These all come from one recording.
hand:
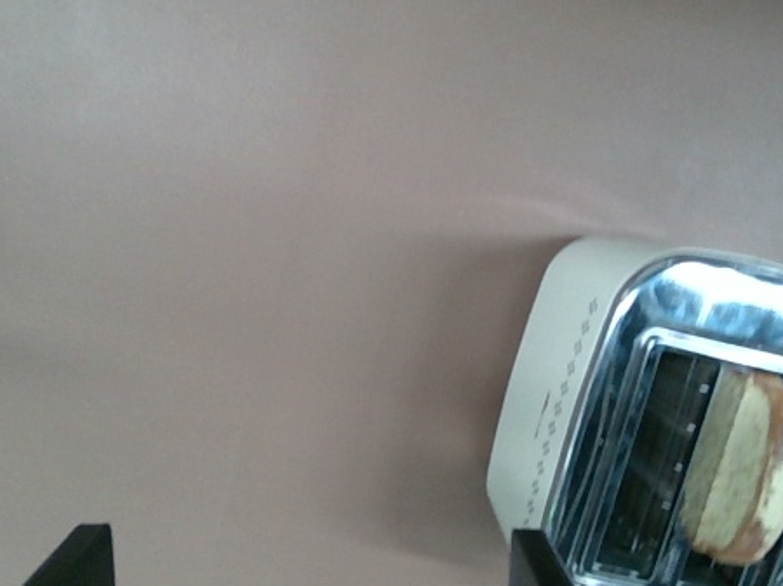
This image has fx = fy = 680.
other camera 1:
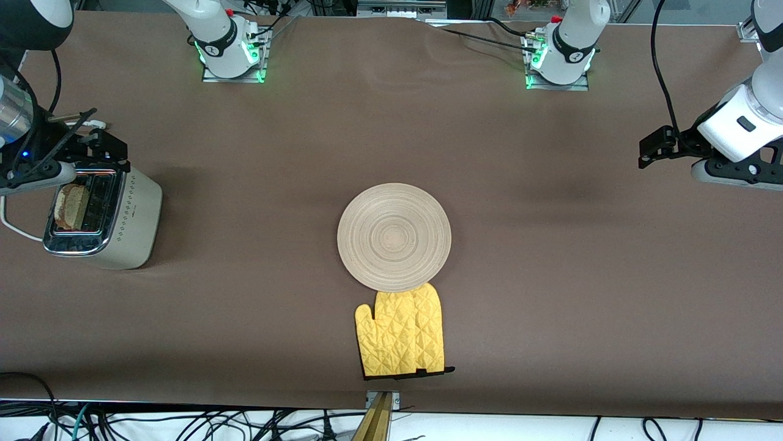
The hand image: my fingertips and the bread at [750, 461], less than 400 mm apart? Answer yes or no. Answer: yes
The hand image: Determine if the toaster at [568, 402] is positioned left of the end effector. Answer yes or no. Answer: no
